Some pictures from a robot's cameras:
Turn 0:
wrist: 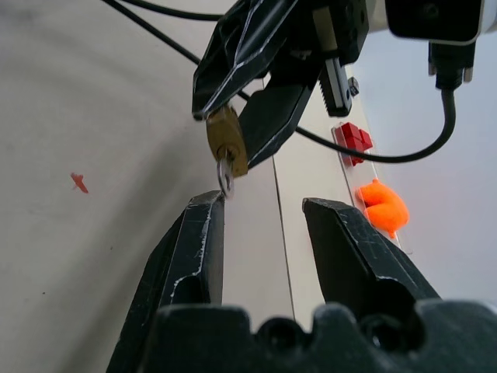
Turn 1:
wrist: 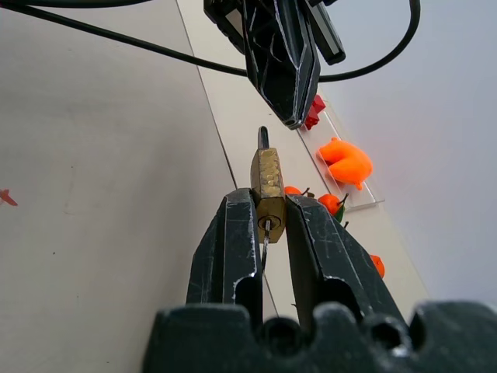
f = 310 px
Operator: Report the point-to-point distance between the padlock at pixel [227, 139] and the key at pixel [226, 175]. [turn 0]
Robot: approximately 0.5 in
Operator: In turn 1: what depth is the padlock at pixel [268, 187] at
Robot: approximately 4.0 in
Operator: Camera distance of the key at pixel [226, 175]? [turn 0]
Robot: approximately 4.3 in
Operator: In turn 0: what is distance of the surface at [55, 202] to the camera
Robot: approximately 7.4 in
